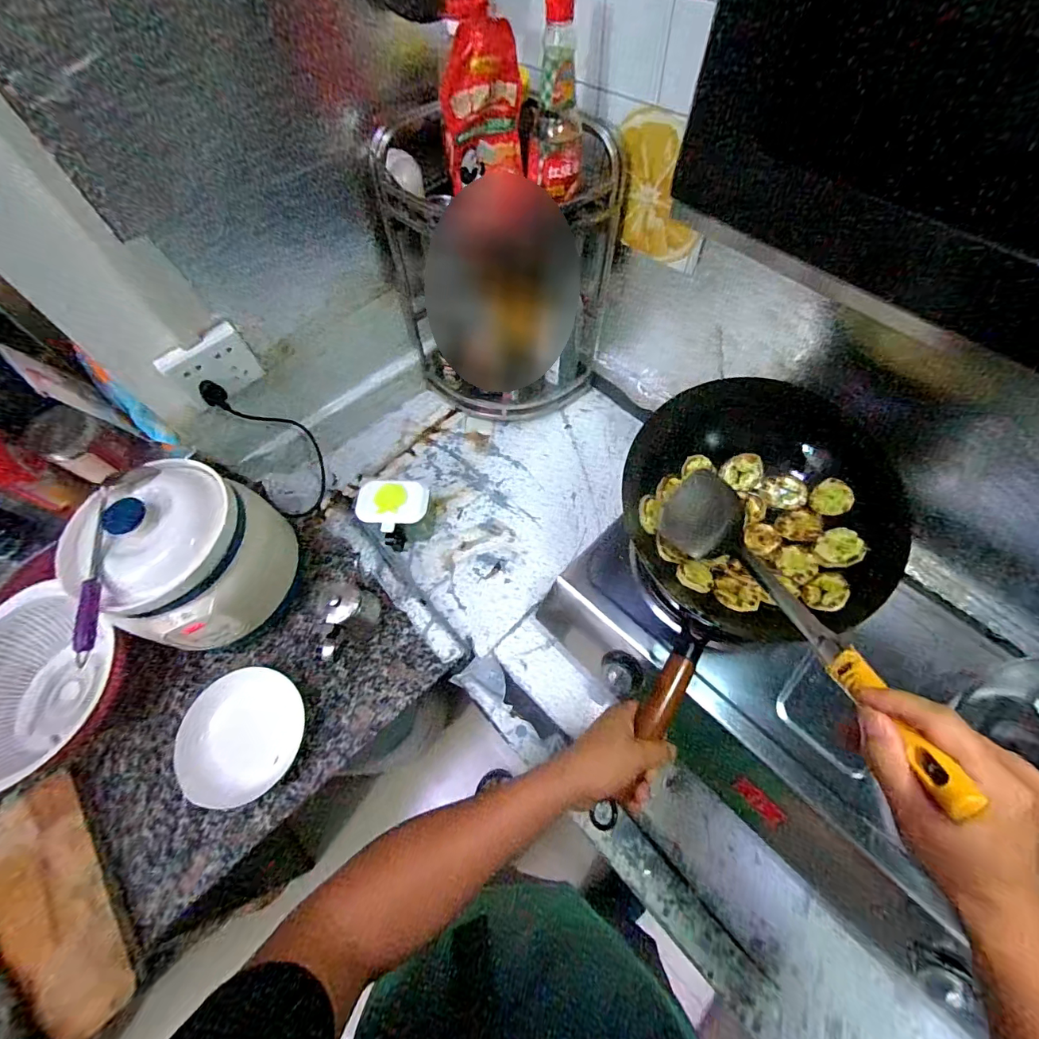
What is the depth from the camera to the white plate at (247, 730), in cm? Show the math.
Edge pixels: (239, 669), (239, 807)
Real span across the line of sight: about 19.4 cm
Span in pixels = 807 - 669 = 138 px
Focal length: about 460 px
Distance from the camera = focal length * real span / span in pixels = 460 * 19.4 / 138 = 64.7 cm
